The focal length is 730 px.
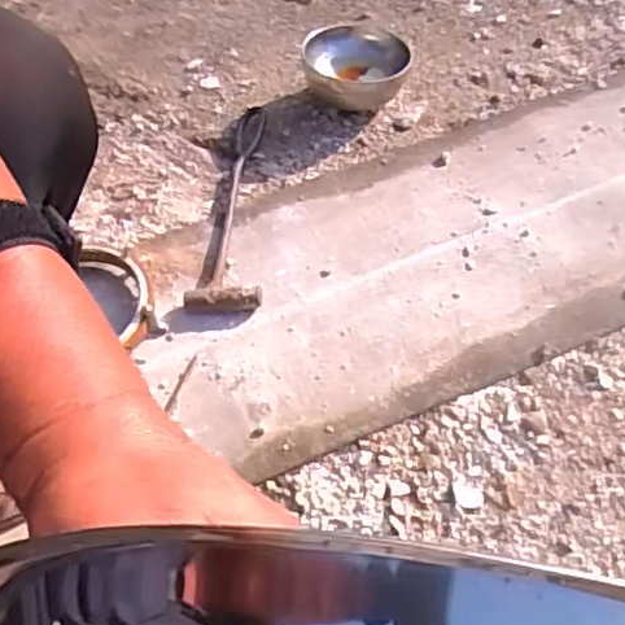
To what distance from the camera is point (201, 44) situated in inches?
39.56

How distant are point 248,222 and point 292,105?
0.660 ft

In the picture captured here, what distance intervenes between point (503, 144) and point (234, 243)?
320mm

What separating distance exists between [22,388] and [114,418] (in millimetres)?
29

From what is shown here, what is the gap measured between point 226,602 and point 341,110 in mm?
754

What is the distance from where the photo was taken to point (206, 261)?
29.98 inches

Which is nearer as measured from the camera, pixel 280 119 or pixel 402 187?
pixel 402 187

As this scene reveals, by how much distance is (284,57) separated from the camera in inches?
38.07

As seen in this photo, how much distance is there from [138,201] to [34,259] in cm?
60.8

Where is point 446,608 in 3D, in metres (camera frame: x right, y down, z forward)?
(0.029, 0.064, 0.166)

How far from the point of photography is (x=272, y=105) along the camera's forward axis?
907 millimetres

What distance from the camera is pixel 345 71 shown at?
0.886 meters

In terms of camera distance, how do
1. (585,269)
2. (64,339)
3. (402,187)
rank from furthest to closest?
(402,187)
(585,269)
(64,339)

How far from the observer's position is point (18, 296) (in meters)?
0.233

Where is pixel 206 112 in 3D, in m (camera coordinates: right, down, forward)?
(-0.137, -0.259, 0.918)

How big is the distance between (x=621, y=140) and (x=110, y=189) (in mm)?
575

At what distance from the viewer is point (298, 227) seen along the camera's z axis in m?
0.769

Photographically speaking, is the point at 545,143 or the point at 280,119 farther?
the point at 280,119

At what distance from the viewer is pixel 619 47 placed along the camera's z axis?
86.9cm

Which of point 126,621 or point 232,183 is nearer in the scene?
point 126,621

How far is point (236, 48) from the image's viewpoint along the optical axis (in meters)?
0.994

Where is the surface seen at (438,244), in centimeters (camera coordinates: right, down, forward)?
(12.7, -7.0, 73.5)

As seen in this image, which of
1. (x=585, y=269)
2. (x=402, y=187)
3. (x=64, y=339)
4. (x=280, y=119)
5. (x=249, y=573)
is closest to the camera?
(x=249, y=573)
